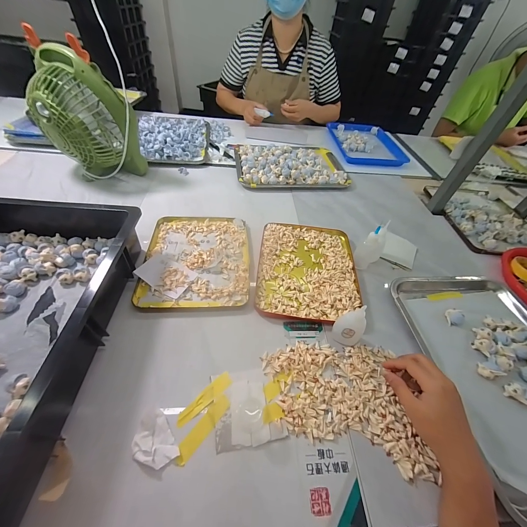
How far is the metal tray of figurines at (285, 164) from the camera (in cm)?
75.3
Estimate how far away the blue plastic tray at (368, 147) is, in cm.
93.4
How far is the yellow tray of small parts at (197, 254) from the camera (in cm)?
48.4
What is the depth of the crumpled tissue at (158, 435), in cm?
28.4
